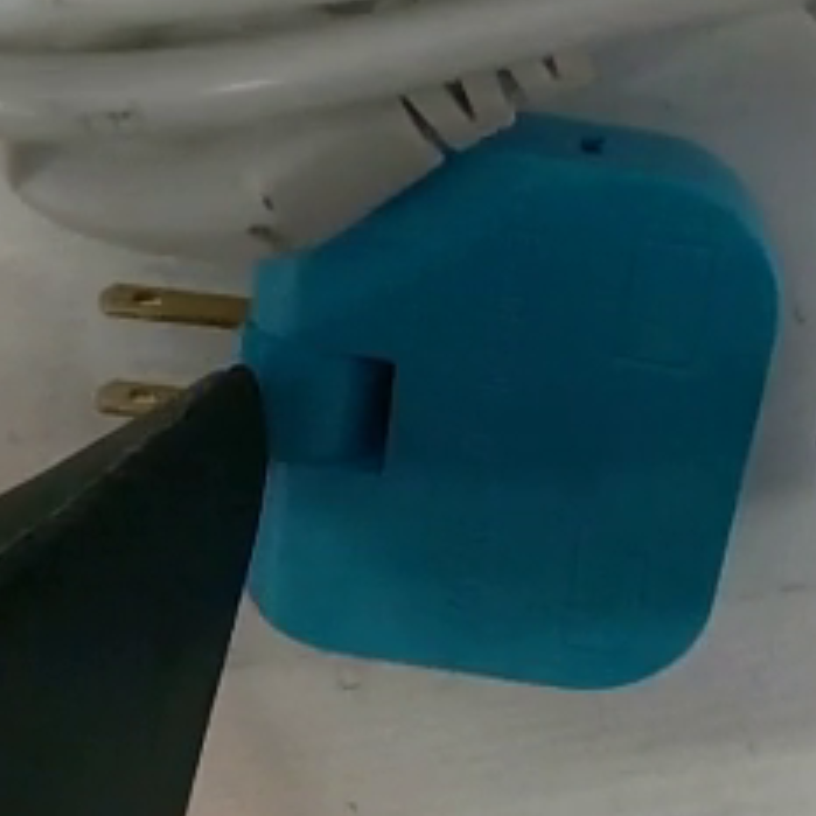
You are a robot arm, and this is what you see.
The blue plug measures 2.2 in across.
